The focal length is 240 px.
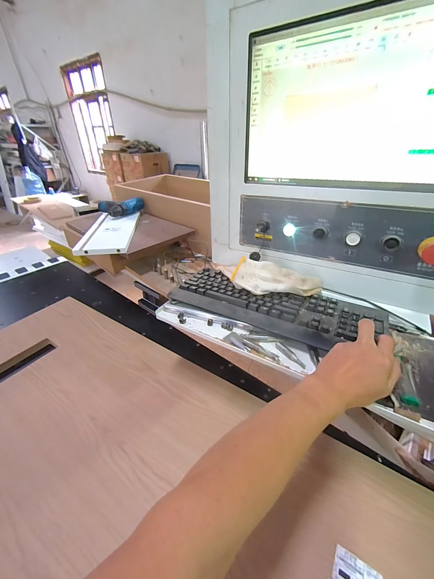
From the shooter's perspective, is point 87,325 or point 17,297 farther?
point 17,297

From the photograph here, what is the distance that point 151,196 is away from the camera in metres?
1.040

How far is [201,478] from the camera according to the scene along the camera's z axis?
19.8 centimetres

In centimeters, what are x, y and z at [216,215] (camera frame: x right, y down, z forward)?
(0.0, -19.3, 62.8)

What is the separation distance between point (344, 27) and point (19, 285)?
149.6 centimetres

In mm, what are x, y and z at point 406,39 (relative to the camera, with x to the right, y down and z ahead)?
(275, -362, 350)

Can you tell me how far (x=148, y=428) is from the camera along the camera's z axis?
52.0 centimetres

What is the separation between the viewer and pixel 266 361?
430mm

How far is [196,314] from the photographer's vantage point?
1.773ft

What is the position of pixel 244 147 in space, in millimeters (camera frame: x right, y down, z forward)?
(60, -310, 526)

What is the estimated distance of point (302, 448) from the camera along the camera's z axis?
257mm

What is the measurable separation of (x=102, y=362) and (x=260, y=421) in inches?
21.27

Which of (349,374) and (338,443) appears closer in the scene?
(349,374)

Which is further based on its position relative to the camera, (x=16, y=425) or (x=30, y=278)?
(x=30, y=278)

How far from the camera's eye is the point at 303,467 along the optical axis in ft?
1.474

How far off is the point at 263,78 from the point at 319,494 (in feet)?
2.495

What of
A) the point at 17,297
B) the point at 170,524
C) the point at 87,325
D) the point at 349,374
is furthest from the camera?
the point at 17,297

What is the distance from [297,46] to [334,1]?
65mm

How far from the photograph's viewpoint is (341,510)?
403 millimetres

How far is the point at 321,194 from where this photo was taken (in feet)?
1.616

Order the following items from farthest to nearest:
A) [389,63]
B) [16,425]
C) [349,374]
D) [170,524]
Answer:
[16,425], [389,63], [349,374], [170,524]

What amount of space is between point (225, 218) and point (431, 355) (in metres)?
0.505

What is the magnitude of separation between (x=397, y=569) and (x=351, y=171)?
25.18 inches
